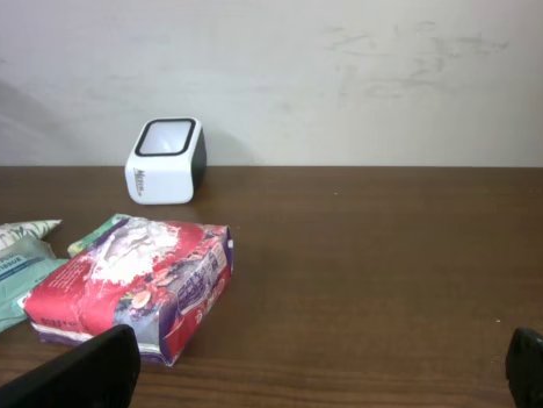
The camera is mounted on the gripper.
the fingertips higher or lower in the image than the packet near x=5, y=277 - Lower.
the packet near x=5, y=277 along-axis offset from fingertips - 0.197 m.
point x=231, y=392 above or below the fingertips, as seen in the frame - Below.
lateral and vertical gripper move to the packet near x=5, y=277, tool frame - Left: 0.276 m; down: 0.119 m.
